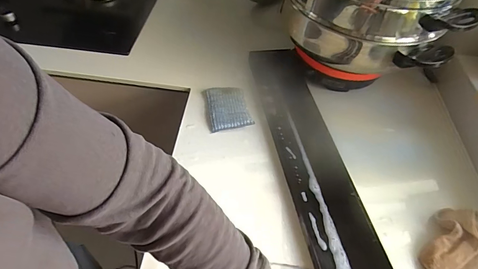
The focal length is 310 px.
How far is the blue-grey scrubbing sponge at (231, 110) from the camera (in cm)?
68.4
